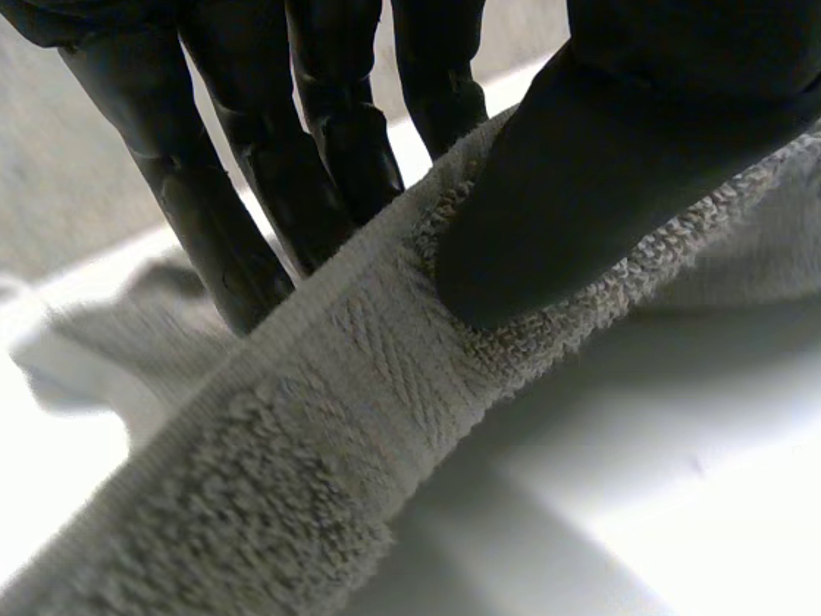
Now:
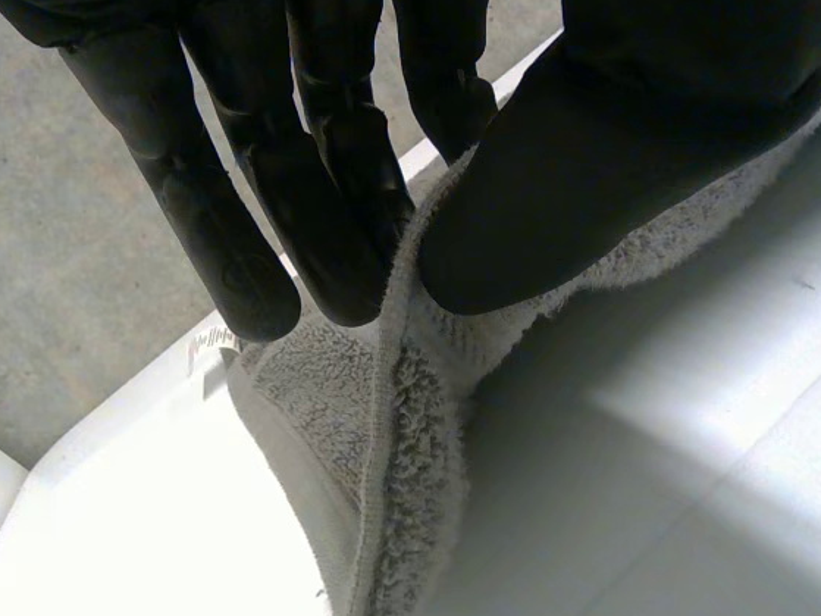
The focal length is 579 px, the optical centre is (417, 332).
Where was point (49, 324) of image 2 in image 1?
out of view
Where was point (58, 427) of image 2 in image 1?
out of view
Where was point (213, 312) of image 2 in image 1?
out of view
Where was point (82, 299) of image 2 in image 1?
out of view
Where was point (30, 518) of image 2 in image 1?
out of view
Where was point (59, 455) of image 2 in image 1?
out of view
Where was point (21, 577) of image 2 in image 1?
out of view
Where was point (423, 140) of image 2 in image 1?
hidden
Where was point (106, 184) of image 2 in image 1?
out of view
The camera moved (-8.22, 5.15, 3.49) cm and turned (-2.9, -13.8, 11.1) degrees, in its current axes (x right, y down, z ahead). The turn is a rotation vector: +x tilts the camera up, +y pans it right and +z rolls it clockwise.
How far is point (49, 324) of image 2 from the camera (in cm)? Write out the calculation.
Same point in image 1: out of view, so can't triangulate
Estimated depth: about 54.7 cm
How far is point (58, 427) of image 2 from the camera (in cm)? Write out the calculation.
Same point in image 1: out of view, so can't triangulate
Estimated depth: about 57.2 cm
